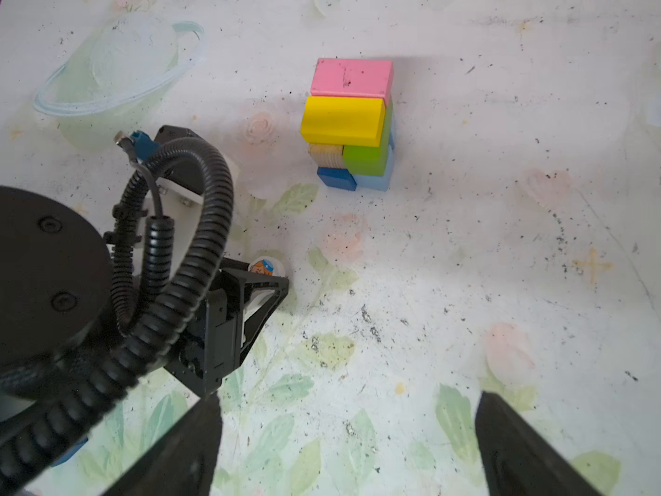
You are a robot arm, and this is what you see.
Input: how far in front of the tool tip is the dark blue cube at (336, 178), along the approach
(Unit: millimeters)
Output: About 205 millimeters.
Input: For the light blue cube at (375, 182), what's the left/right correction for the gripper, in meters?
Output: Right by 0.026 meters.
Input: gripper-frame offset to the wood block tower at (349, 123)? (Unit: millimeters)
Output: Right by 3 millimeters / up by 50 millimeters / forward by 177 millimeters.
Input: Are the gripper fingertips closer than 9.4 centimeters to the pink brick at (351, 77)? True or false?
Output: False.
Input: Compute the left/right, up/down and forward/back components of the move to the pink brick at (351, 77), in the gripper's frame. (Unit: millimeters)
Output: Right by 5 millimeters / up by 79 millimeters / forward by 199 millimeters.
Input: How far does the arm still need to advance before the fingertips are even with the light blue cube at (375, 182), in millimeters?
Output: About 204 millimeters.
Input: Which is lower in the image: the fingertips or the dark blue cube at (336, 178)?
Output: The fingertips.
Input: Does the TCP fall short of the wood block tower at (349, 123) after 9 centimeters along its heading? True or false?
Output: True.
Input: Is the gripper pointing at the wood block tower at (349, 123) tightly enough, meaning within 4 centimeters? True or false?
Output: False.
